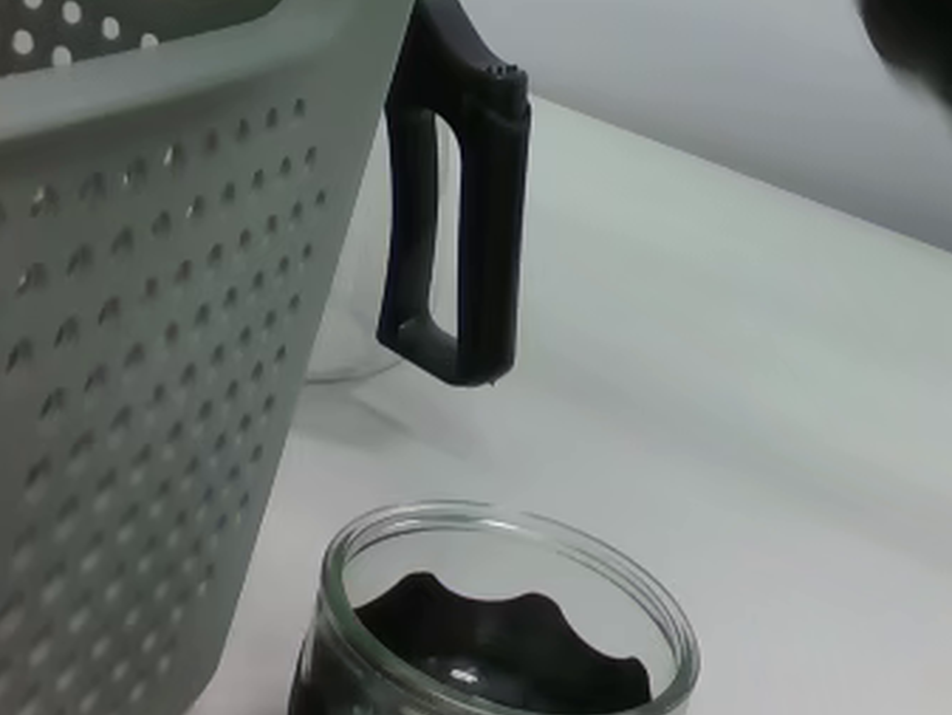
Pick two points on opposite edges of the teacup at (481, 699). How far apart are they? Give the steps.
True size ≈ 7.4 cm
Edge pixels: (289, 699), (687, 699)
Size in the image = 687 − 289 = 398 px
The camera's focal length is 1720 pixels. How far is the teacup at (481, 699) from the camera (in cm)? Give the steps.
Distance = focal length × true size ÷ size in the image = 1720 × 7.4 ÷ 398 = 32.0 cm
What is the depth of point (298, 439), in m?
0.480
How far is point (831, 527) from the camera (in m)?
0.522
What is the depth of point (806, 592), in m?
0.477
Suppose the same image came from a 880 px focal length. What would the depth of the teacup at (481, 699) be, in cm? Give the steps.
Distance = focal length × true size ÷ size in the image = 880 × 7.4 ÷ 398 = 16.4 cm
